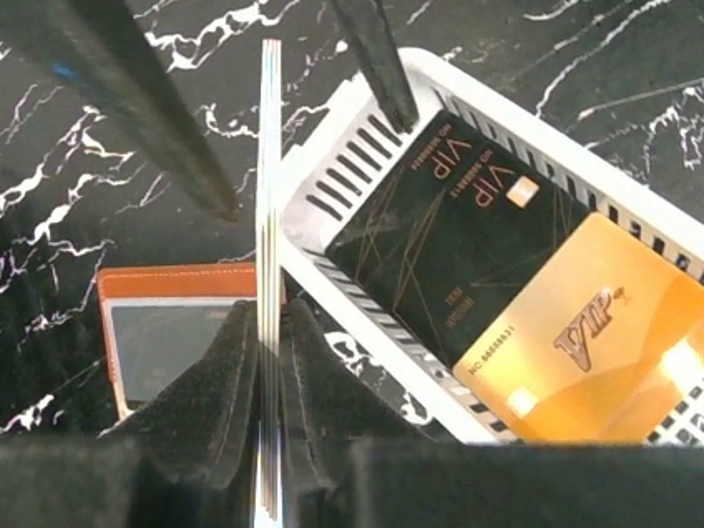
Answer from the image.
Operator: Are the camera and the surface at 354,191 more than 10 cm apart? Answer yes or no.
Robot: yes
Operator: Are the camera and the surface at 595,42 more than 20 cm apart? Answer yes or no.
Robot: yes
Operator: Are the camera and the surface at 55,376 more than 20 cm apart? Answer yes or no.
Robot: yes
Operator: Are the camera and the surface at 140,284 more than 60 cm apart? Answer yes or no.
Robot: no
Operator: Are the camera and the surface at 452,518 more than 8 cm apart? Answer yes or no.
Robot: no
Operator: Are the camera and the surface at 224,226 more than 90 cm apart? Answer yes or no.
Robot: no
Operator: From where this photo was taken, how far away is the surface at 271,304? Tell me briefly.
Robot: Maybe 12.9 cm.
